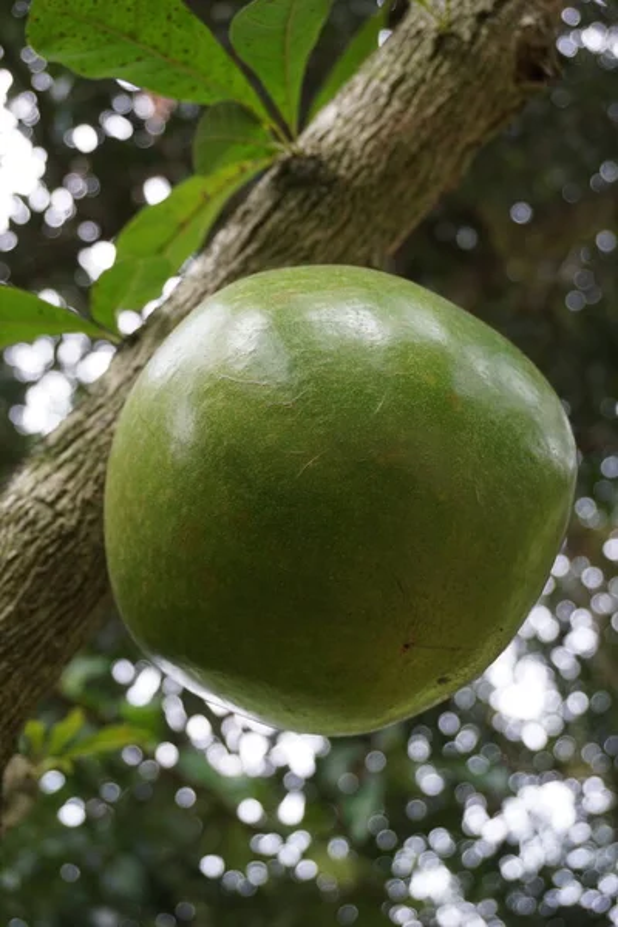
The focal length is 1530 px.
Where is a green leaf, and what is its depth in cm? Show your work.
Pixel: (164, 240)
Edges: (93, 314), (251, 161)
Span in pixels = √((251 − 93)² + (314 − 161)²) = 220 px
Physical span ≈ 10.6 cm
Distance from the camera = focal length × physical span / span in pixels = 1530 × 10.6 / 220 = 73.7 cm
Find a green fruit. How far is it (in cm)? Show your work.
Pixel: (332, 499)
Edges: (142, 643), (522, 356)
Span in pixels = √((522 − 142)² + (643 − 356)²) = 476 px
Physical span ≈ 17.4 cm
Distance from the camera = focal length × physical span / span in pixels = 1530 × 17.4 / 476 = 55.9 cm
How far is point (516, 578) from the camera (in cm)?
57.0
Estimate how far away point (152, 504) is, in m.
0.571
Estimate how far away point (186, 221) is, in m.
0.747
